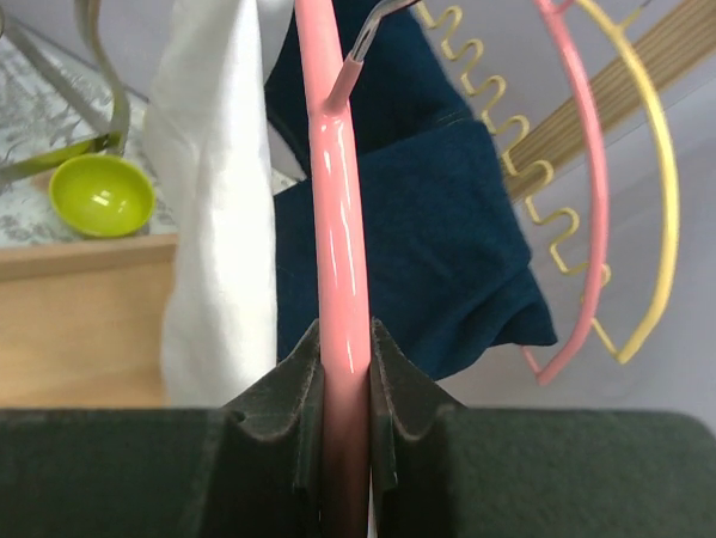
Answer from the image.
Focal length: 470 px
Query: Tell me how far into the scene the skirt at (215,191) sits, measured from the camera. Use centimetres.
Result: about 21.0 cm
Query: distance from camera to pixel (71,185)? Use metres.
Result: about 0.542 m
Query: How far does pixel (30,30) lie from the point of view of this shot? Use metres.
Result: about 0.655 m
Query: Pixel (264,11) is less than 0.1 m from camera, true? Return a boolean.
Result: false
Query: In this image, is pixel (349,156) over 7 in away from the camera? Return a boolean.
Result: false
